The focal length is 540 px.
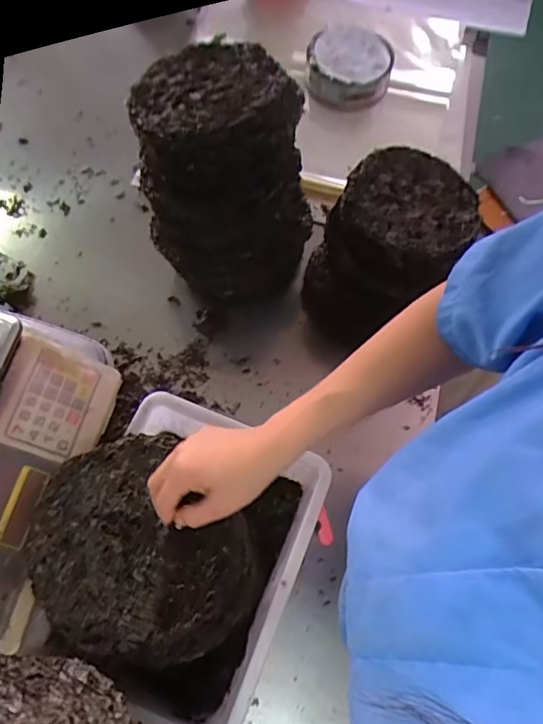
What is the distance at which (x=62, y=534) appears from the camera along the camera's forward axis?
0.54 meters

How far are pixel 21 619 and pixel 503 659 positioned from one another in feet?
1.67

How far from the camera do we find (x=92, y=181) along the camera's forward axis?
1.04 m

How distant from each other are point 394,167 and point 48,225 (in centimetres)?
62.2

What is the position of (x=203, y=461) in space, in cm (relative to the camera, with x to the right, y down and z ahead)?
(-6.0, 8.7, 48.0)

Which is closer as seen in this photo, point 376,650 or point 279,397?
point 376,650

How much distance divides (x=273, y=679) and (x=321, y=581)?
140 mm

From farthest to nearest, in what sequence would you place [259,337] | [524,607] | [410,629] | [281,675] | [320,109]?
1. [320,109]
2. [259,337]
3. [281,675]
4. [410,629]
5. [524,607]

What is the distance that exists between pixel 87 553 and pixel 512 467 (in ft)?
1.39

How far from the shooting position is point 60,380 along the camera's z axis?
0.63 metres

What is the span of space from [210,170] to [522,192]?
3.266 feet

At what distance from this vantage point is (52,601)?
0.51m

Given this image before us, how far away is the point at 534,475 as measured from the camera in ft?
0.84

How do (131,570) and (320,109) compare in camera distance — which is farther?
(320,109)

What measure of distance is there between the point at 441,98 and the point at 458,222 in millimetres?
549

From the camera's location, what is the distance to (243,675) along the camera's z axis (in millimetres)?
678

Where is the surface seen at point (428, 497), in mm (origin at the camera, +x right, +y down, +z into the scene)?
(93, 81, 324)

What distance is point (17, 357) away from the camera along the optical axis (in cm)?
61.9

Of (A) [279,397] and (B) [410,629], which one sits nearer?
(B) [410,629]

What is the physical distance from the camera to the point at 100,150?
1062mm

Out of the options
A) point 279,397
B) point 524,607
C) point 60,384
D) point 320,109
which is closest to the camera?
point 524,607

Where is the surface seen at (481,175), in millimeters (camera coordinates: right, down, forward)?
(523, -464, 1354)

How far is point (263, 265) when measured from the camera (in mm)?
848
